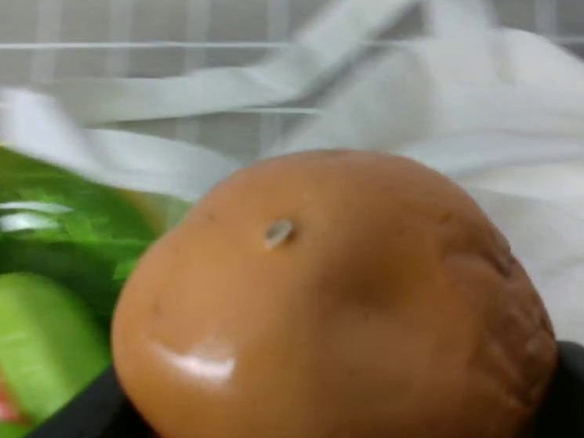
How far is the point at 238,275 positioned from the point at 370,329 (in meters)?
0.027

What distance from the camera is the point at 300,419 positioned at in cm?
13.1

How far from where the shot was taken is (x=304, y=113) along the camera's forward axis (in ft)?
1.211

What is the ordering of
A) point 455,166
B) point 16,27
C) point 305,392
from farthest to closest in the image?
1. point 16,27
2. point 455,166
3. point 305,392

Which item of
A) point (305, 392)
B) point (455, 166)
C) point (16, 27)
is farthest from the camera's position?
point (16, 27)

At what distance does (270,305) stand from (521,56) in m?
0.235

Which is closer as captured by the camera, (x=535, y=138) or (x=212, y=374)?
(x=212, y=374)

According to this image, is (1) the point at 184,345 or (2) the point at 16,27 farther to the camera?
(2) the point at 16,27

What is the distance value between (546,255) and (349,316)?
0.199m

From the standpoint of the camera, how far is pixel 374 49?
1.201 ft

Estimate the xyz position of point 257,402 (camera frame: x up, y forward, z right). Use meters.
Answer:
(-0.034, 0.132, -0.006)

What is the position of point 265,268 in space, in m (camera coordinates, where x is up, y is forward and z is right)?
(-0.009, 0.136, -0.005)

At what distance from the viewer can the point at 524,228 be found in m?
0.307

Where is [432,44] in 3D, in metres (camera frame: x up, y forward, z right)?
(0.085, 0.342, 0.068)

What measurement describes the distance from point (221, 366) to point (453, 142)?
213 mm

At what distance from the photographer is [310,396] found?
0.429 ft

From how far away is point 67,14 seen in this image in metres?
0.457

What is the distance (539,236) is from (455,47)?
0.324 ft

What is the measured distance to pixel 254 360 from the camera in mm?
132

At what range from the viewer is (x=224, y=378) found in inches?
5.24

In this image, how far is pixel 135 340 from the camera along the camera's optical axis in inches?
5.67

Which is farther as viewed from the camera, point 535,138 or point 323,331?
point 535,138

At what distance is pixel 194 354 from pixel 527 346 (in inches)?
2.65
